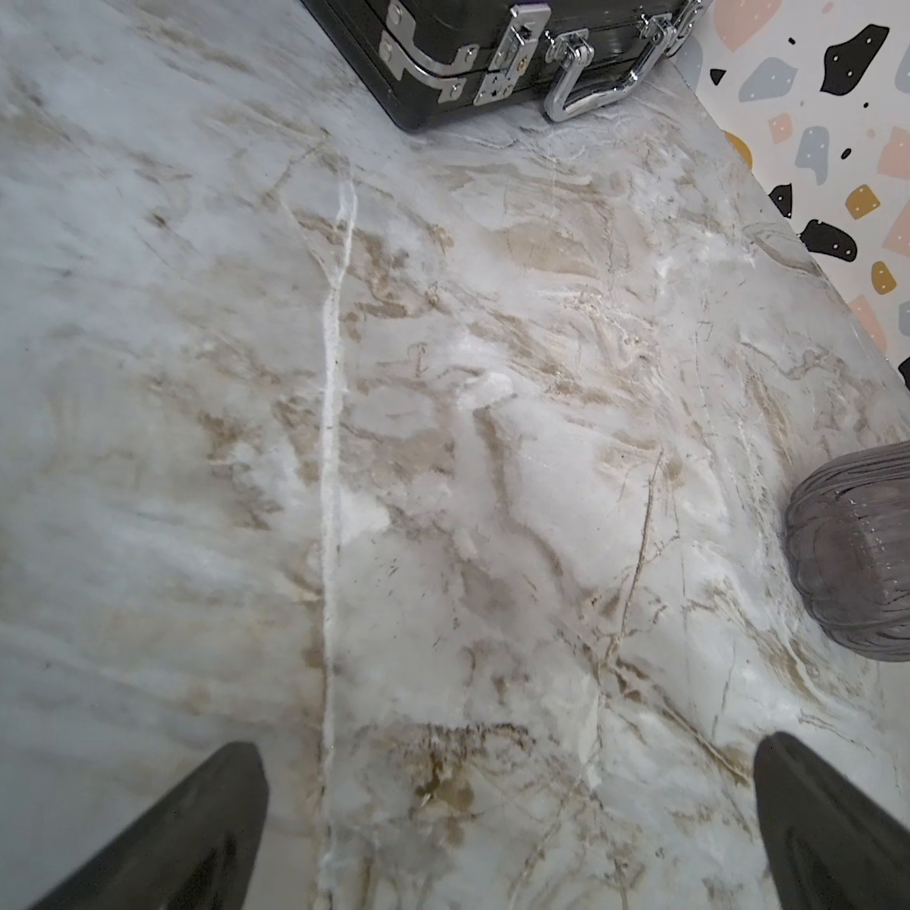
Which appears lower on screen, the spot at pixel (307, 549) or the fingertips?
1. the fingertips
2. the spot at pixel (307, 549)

1

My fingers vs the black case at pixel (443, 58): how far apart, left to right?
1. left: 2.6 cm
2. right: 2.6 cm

1

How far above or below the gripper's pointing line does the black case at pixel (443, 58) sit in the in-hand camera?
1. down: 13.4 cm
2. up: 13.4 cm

2

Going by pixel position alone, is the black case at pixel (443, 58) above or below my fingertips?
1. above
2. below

1

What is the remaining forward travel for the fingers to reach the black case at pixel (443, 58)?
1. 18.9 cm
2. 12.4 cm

1

